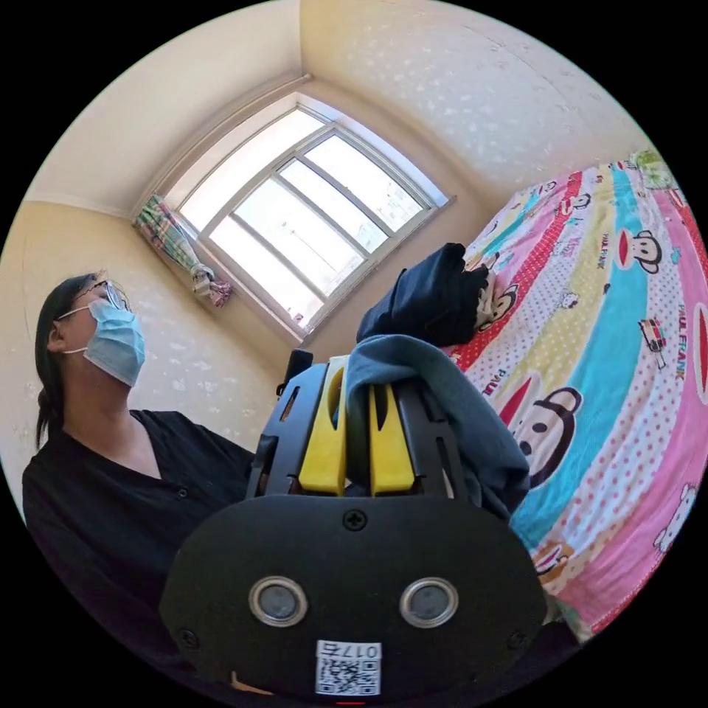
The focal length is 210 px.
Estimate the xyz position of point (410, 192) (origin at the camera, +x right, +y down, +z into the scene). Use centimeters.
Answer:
(53.0, -154.0, 148.3)

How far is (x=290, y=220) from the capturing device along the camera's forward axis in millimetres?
1488

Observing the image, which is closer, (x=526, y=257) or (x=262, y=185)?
(x=526, y=257)

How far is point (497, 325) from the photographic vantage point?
46.4cm

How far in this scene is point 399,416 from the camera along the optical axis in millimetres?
81

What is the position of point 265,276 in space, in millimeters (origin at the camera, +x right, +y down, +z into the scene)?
(-742, -719, 1585)

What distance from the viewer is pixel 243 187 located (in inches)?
52.41

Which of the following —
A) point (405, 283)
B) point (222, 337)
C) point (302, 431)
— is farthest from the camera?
point (222, 337)

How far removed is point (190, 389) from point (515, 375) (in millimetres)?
1154

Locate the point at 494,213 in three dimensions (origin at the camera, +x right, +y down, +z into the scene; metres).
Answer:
(1.270, -1.315, 1.300)

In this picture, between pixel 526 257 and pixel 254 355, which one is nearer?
pixel 526 257

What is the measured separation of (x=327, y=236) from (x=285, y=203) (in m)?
0.506

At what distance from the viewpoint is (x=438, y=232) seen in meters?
1.407

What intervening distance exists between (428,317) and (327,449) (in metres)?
0.582

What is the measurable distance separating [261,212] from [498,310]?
192.5cm

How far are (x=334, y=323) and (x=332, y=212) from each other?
98.9cm

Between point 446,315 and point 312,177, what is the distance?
183.5cm

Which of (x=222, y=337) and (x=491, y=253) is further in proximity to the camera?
(x=222, y=337)

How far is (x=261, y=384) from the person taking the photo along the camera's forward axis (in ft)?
4.282

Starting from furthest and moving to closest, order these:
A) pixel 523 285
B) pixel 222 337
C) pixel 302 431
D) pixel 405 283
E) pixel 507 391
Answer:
pixel 222 337 → pixel 405 283 → pixel 523 285 → pixel 507 391 → pixel 302 431

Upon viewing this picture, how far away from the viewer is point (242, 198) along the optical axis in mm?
1361

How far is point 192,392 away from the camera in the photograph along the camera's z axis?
771 mm

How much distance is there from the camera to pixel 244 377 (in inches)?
47.25
